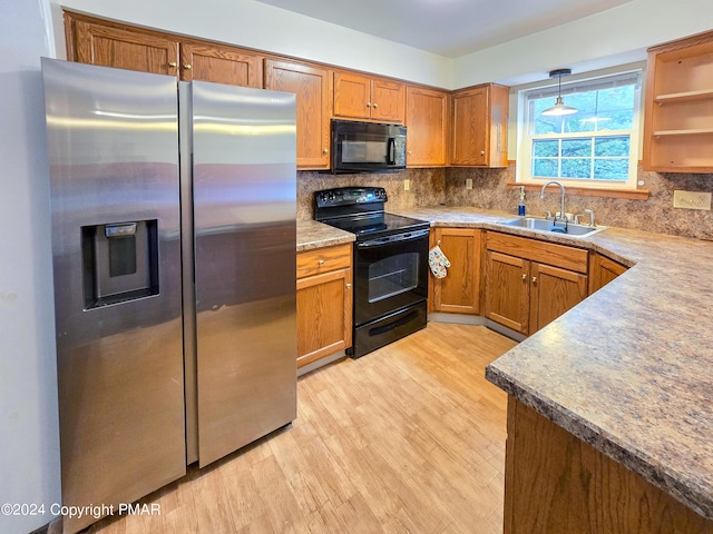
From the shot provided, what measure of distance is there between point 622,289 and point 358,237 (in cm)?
158

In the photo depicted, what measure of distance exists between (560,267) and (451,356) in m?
0.98

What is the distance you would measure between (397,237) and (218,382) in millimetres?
1653

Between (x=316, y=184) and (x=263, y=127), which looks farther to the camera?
(x=316, y=184)

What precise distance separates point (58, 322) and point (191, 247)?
0.51m

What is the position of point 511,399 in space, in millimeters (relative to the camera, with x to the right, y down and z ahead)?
(361, 309, 911)

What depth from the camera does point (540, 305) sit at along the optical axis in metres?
2.87

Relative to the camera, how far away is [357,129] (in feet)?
9.84

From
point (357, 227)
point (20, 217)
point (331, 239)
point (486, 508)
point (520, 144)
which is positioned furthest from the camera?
point (520, 144)

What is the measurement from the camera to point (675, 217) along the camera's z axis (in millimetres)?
2639

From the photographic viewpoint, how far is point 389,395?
2.40m

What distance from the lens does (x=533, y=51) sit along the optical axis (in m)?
3.04

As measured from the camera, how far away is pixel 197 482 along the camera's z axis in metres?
1.75

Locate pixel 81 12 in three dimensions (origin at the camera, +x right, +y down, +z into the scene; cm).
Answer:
(-134, -125, 192)

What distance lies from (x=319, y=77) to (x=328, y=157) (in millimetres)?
554

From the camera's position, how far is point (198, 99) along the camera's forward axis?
1.55 meters

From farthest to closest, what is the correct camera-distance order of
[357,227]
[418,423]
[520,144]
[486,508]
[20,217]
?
[520,144]
[357,227]
[418,423]
[486,508]
[20,217]

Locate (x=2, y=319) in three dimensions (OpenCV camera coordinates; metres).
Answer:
(-1.20, 0.18, 1.33)

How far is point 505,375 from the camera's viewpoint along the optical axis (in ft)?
2.92

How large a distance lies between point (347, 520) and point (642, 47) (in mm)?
3126

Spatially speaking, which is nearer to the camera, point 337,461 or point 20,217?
point 20,217

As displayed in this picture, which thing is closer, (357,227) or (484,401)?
(484,401)

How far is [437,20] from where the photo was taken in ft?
8.96
